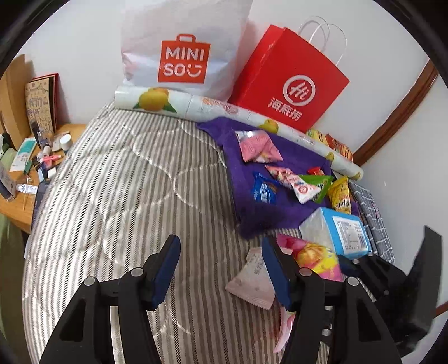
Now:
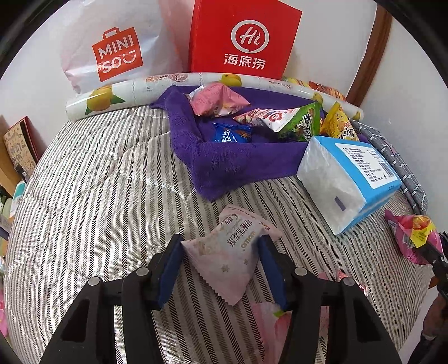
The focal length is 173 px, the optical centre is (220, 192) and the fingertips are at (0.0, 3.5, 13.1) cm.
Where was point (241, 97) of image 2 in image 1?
[278, 152]
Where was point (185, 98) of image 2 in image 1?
[237, 140]
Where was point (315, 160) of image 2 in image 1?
[316, 224]
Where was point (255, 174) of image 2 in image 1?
[275, 225]
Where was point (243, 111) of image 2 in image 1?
[276, 165]
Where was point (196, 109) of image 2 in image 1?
[243, 153]
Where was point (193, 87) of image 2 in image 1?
[240, 124]
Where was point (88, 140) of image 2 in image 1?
[138, 142]
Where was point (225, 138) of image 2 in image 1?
[263, 192]
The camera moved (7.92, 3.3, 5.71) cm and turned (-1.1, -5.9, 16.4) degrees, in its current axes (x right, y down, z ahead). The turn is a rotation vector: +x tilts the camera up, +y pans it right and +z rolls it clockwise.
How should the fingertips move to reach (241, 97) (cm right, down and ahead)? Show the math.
In image 1: (278, 152)
Lens distortion: large, but it has little effect on this depth
With the camera's turn undone = (278, 152) rotated by (1.1, 5.9, -16.4) degrees = (284, 129)
Shift in x = 284 − 241 = 43 px
Pixels from centre = 284 − 220 = 64 px
Depth = (focal length × move right − pixels from centre × move ahead) / shift = (173 × 7.92 − 64 × 5.71) / 43 = (1370.16 − 365.44) / 43 = 1004.72 / 43 = 23.4 cm
Right of the camera ≈ 3.2 cm
Down from the camera ≈ -14.6 cm
Offset = (right, down, depth) − fingertips = (3.2, -14.6, 23.4) − (0.0, 3.5, 13.1) = (3.2, -18.1, 10.3) cm
Between the fingers? no
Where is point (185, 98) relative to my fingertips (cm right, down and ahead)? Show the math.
In image 1: (237, 140)
Lens distortion: too large to triangulate
Estimated depth ≈ 21.3 cm
Right of the camera ≈ -5.0 cm
Down from the camera ≈ -13.3 cm
Offset = (right, down, depth) − fingertips = (-5.0, -13.3, 21.3) − (0.0, 3.5, 13.1) = (-5.0, -16.8, 8.2) cm
Between the fingers? no
